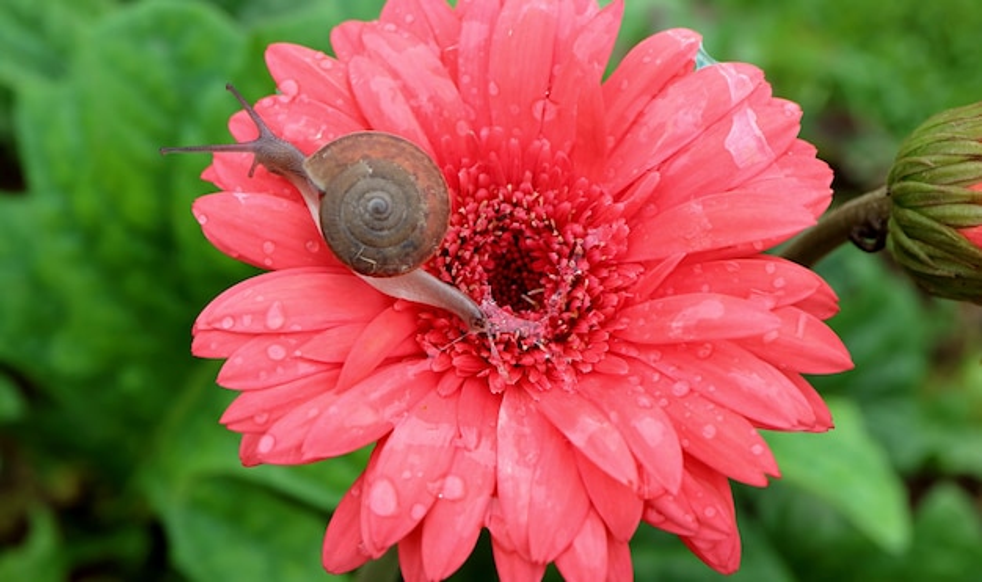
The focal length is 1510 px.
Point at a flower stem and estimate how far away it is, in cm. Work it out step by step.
Position in the image: (844, 229)
Edge pixels: (785, 258), (891, 203)
Apparent size = √((891 − 785)² + (258 − 203)²) = 119 px
Real size ≈ 1.7 cm
Distance from the camera = focal length × real size ÷ apparent size = 1510 × 1.7 ÷ 119 = 21.6 cm
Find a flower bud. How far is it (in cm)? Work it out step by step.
Position in the image: (940, 204)
Edge pixels: (938, 295), (943, 112)
Apparent size = √((943 − 938)² + (295 − 112)²) = 183 px
Real size ≈ 2.5 cm
Distance from the camera = focal length × real size ÷ apparent size = 1510 × 2.5 ÷ 183 = 20.6 cm
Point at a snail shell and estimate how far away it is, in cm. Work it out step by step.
Position in the image: (380, 203)
Edge pixels: (338, 140), (421, 264)
Apparent size = √((421 − 338)² + (264 − 140)²) = 149 px
Real size ≈ 1.8 cm
Distance from the camera = focal length × real size ÷ apparent size = 1510 × 1.8 ÷ 149 = 18.2 cm
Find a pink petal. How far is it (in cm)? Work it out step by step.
Position in the image: (292, 303)
Edge pixels: (198, 316), (391, 300)
Apparent size = √((391 − 198)² + (316 − 300)²) = 194 px
Real size ≈ 2.5 cm
Distance from the camera = focal length × real size ÷ apparent size = 1510 × 2.5 ÷ 194 = 19.5 cm
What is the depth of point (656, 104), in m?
0.210
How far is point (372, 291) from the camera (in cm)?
20.6
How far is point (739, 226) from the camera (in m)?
0.199
